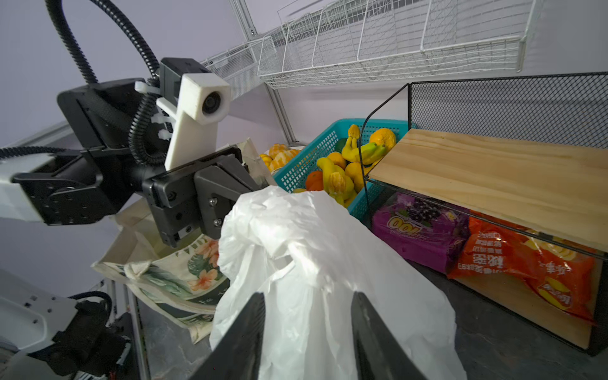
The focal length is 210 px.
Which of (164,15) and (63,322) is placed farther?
(164,15)

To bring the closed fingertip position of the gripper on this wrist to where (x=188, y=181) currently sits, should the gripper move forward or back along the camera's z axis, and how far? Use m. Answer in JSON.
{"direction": "forward", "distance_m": 0.090}

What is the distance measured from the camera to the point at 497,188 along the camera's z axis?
0.264m

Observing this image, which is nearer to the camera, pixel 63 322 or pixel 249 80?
pixel 63 322

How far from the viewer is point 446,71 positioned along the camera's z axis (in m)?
0.323

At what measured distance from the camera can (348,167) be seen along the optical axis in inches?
23.55

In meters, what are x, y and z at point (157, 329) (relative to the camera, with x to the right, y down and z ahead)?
(-0.335, 0.306, 0.474)

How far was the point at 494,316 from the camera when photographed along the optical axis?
30.7 cm

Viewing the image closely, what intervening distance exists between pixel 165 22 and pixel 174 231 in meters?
0.704

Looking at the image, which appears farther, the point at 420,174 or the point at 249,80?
the point at 249,80

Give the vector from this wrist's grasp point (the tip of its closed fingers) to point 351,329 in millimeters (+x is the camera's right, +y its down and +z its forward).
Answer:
(20, 8, -3)

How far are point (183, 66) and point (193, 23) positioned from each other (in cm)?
68.3

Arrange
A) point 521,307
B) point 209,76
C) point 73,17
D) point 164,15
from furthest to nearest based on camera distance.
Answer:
point 164,15, point 73,17, point 521,307, point 209,76

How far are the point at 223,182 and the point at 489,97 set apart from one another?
0.388 metres

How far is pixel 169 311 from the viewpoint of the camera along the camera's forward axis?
35.8cm

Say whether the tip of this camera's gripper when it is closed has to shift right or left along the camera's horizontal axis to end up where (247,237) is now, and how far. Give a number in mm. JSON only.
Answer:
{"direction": "left", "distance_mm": 38}

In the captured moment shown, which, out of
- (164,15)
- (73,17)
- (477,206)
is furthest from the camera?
(164,15)

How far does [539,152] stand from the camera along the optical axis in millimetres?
284

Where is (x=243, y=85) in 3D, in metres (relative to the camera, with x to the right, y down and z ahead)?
(-0.195, -0.275, 0.644)

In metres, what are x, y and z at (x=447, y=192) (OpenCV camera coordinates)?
(0.187, 0.012, 0.284)

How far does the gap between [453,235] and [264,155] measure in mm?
684

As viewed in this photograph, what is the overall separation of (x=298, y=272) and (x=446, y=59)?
1.145 ft

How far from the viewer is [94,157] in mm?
214

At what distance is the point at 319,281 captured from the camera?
89 mm

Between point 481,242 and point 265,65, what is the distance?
68.2 cm

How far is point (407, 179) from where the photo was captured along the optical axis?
1.069ft

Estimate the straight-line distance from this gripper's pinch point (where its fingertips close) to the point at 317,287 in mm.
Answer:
12
